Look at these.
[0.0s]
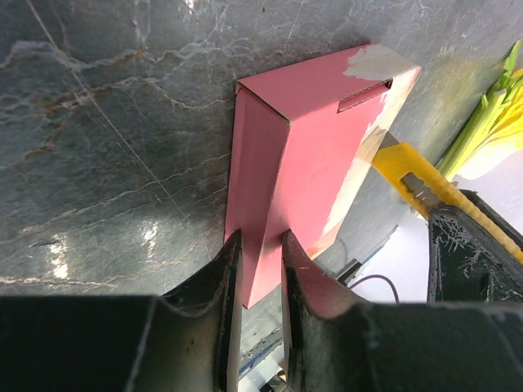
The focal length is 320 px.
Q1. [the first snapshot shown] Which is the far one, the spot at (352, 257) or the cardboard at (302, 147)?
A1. spot at (352, 257)

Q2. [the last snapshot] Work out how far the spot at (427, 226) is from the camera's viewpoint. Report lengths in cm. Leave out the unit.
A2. 77.8

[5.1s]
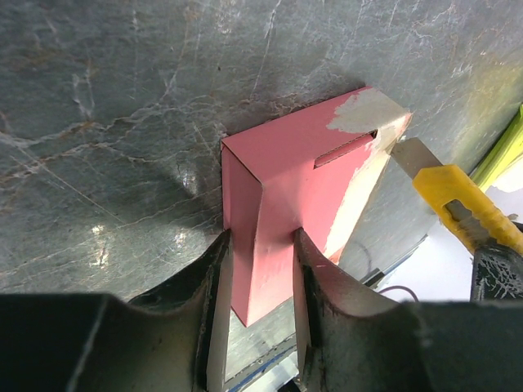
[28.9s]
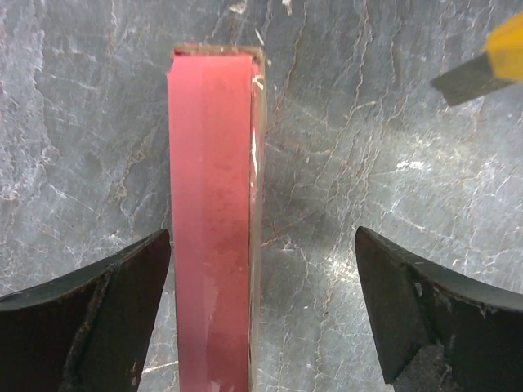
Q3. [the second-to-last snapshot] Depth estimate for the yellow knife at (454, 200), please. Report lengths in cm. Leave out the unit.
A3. 13.4

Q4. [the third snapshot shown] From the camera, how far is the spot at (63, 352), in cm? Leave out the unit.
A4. 7.1

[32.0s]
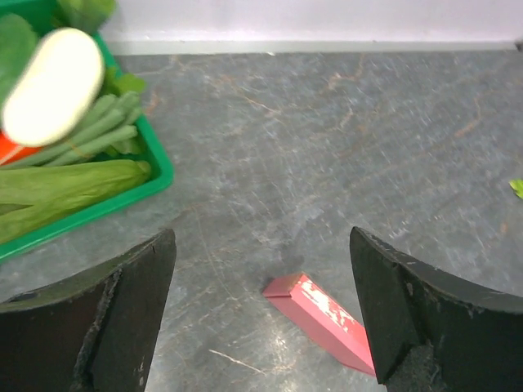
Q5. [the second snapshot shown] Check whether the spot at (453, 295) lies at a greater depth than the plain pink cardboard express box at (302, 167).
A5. Yep.

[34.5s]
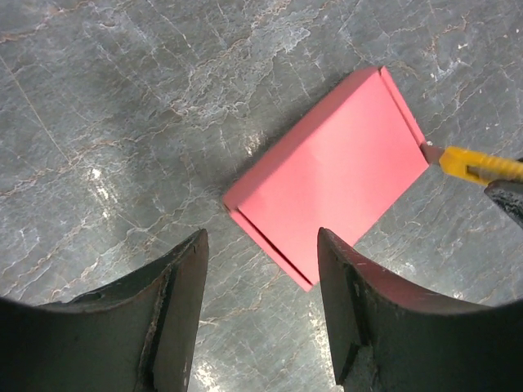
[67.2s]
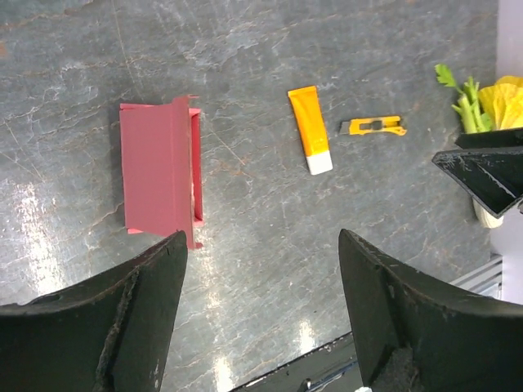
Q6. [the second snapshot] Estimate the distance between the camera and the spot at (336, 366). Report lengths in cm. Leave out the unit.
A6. 6.2

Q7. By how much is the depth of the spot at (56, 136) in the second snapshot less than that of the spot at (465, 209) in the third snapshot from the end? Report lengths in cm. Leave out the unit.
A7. 42.1

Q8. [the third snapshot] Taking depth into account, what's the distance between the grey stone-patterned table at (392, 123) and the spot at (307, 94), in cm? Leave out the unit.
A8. 4.7

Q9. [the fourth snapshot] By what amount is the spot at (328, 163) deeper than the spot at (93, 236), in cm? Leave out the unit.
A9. 11.1

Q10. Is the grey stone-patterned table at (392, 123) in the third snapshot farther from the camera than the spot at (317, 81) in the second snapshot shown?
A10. Yep.

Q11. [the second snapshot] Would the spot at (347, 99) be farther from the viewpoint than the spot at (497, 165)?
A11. Nope.

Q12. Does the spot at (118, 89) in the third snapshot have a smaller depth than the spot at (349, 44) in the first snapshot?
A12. Nope.

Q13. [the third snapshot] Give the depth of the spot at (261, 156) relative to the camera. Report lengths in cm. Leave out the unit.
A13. 17.3

